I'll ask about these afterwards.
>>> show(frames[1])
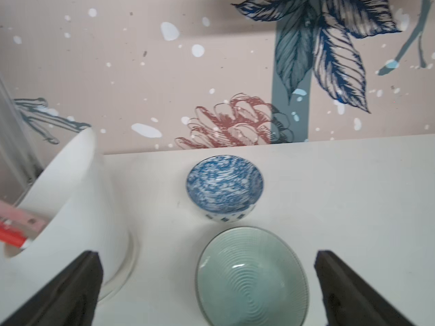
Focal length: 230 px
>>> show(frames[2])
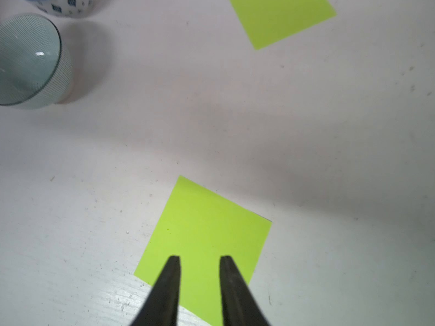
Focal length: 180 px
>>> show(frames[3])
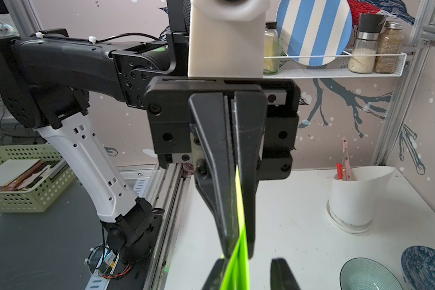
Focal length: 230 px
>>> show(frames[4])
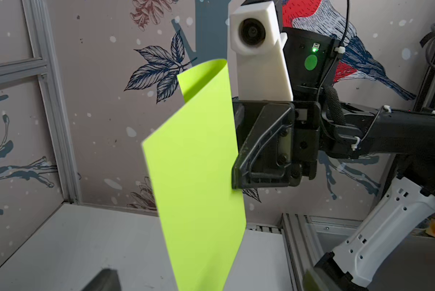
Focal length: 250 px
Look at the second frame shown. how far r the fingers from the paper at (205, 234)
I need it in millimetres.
roughly 117mm

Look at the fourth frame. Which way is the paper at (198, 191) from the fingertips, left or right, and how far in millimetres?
8mm left

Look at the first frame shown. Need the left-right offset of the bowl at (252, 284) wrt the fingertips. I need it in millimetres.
48mm right

